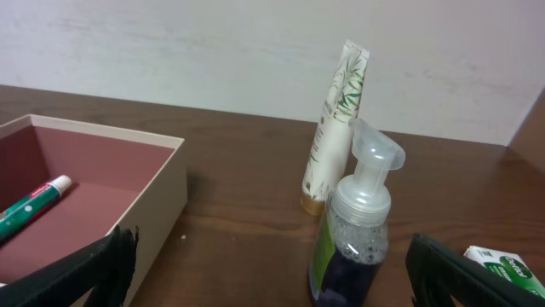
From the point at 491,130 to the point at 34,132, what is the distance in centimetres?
81.8

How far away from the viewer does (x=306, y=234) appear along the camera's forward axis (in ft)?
1.079

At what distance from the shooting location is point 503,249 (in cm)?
34.0

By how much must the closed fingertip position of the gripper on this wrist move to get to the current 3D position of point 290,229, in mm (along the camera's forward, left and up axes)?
(237, -25, -58)

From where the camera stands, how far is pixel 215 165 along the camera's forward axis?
432 mm

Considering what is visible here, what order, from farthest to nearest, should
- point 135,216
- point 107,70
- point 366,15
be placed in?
point 107,70 > point 366,15 > point 135,216

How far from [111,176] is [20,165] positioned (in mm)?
94

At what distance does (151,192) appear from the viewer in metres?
0.241

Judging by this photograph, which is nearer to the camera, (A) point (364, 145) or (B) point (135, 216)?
(A) point (364, 145)

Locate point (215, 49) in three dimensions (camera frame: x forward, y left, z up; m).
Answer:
(0.540, 0.106, 0.200)

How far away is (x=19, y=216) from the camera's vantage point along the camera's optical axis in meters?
0.277

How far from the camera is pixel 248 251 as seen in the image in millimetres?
299

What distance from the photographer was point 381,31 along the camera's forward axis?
0.511 meters

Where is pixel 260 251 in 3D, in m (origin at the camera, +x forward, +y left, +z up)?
(0.300, 0.011, -0.108)

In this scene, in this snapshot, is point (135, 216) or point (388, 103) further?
point (388, 103)

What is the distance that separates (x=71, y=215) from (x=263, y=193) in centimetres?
22.9

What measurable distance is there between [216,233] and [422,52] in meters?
0.502

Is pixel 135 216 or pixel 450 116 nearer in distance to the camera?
pixel 135 216

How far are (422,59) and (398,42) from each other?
63 millimetres

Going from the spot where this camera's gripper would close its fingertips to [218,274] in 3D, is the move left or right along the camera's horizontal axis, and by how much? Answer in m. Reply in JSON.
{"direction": "left", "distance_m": 0.051}

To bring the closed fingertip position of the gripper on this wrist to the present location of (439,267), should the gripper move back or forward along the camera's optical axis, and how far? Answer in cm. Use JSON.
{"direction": "back", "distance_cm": 1.9}

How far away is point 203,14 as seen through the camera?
507 millimetres

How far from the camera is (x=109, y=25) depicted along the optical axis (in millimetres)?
524

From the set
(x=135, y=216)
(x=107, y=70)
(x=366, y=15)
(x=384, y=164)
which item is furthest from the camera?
(x=107, y=70)

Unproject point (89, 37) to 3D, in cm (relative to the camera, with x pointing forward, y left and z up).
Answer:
(53.8, 35.4, 22.4)

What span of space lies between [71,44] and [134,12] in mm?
155

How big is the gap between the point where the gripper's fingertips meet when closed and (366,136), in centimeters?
12.7
